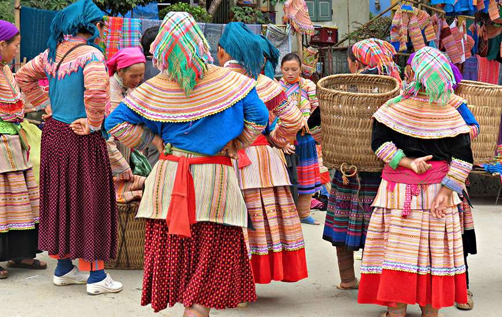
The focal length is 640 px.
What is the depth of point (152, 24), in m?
9.22
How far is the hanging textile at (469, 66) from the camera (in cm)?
996.1
